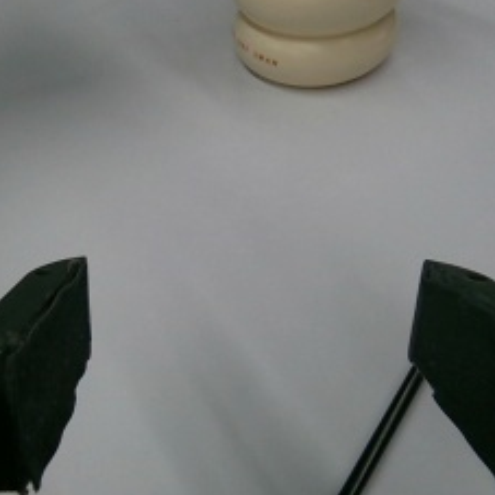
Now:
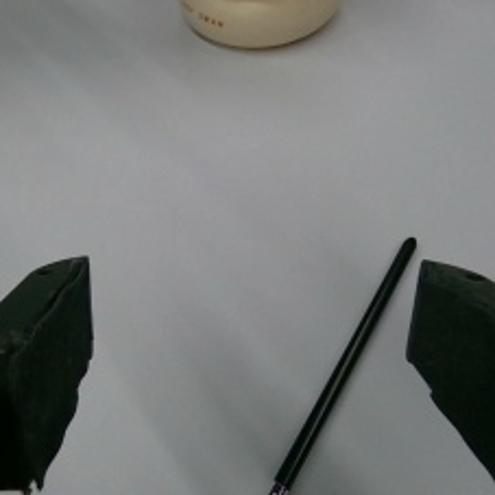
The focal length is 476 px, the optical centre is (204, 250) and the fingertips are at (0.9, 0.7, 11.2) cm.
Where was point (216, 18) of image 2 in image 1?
[271, 57]
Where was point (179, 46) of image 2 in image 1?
[232, 82]
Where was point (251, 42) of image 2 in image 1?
[303, 81]
